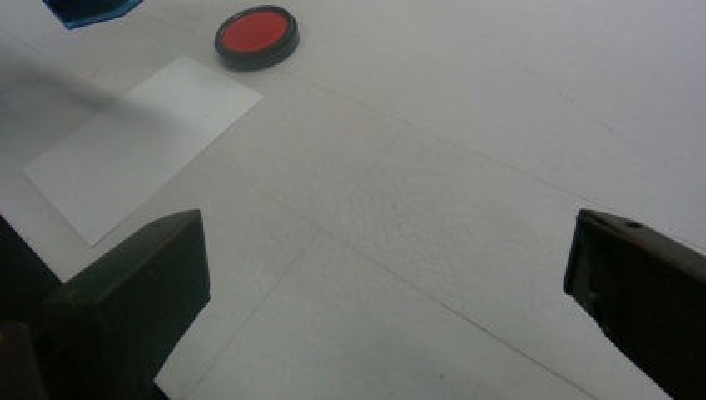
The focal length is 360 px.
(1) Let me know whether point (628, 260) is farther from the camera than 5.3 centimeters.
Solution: yes
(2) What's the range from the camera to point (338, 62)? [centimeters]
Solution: 28.0 centimeters
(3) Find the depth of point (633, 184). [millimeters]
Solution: 197 millimeters
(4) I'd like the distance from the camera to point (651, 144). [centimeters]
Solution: 20.9 centimeters
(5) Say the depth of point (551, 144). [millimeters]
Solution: 217 millimeters
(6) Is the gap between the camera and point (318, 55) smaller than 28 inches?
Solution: yes
